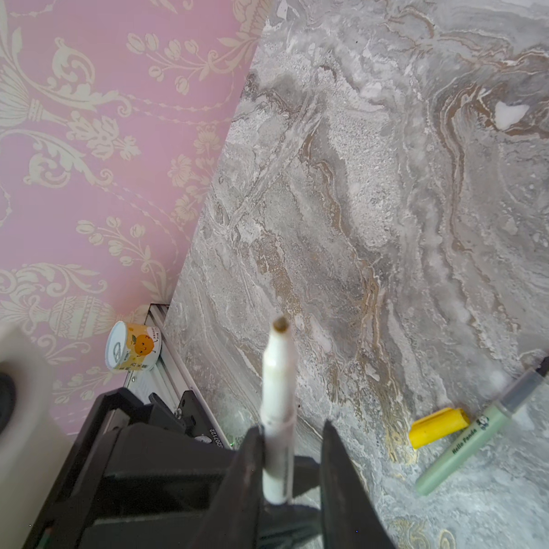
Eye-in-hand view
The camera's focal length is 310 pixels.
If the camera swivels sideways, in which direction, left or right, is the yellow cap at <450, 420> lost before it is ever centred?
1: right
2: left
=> 2
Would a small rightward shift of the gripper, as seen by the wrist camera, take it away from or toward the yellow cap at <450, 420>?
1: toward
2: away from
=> 1
